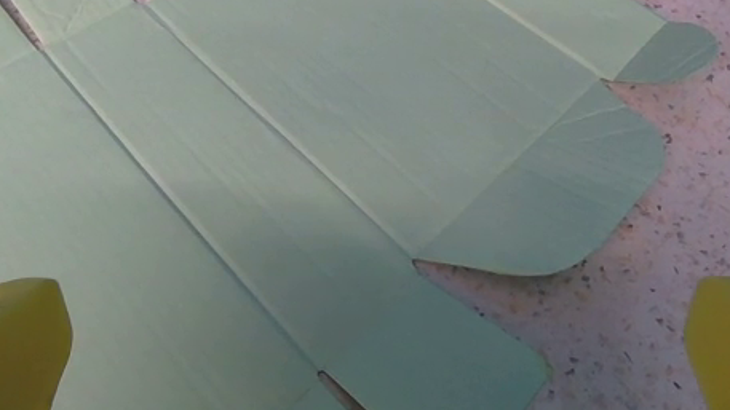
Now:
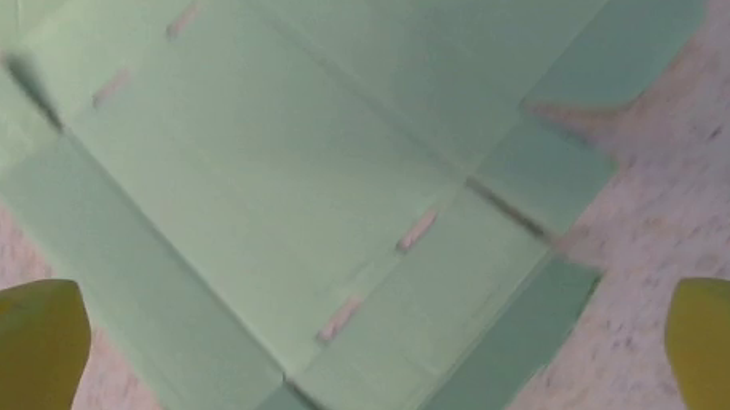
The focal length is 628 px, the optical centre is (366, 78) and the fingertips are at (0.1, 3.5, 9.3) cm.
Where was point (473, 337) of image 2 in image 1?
out of view
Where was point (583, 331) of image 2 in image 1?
out of view
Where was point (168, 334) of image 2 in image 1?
out of view
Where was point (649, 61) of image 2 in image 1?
[593, 217]
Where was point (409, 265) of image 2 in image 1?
out of view
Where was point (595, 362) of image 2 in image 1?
out of view
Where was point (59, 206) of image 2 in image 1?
out of view
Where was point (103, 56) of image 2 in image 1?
out of view
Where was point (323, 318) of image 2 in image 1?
out of view
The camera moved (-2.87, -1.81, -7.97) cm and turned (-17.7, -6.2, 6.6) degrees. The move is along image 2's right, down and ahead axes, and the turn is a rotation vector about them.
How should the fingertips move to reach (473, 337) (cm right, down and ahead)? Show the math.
Same point in image 1: out of view, so can't triangulate
Estimated depth ~ 23.1 cm
Right of the camera = (x - centre x) * depth / focal length = (473 - 366) * 23.1 / 628 = 3.9 cm
Down from the camera = (y - centre y) * depth / focal length = (337 - 78) * 23.1 / 628 = 9.5 cm
From the fingertips = (right, down, depth) - fingertips = (3.9, 9.5, 23.1) - (0.1, 3.5, 9.3) = (3.8, 6.0, 13.8) cm
If I closed now, would that point be between the fingertips? no
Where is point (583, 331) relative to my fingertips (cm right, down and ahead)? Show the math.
Same point in image 1: out of view, so can't triangulate
Estimated depth ~ 22.8 cm
Right of the camera ~ 8.0 cm
Down from the camera ~ 9.3 cm
From the fingertips = (right, down, depth) - fingertips = (8.0, 9.3, 22.8) - (0.1, 3.5, 9.3) = (7.9, 5.8, 13.5) cm
If I closed now, would that point be between the fingertips? no
